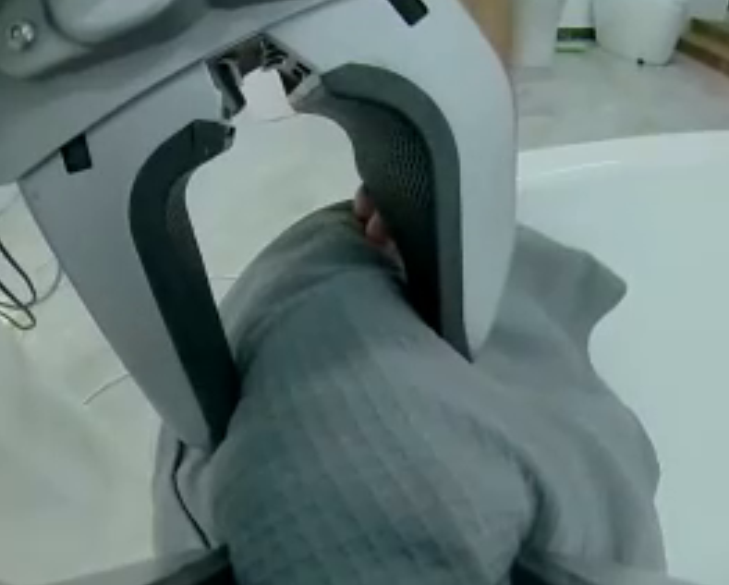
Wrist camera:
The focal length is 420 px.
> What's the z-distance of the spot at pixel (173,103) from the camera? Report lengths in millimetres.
Maybe 94 millimetres.
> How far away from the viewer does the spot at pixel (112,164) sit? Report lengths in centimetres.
I'd estimate 9.6 centimetres.
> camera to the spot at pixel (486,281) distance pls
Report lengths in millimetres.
Depth: 121 millimetres.
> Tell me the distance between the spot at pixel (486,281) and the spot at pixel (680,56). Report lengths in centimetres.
~314.7 centimetres
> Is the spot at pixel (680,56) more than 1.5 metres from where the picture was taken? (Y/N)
Y
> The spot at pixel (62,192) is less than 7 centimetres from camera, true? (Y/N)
N
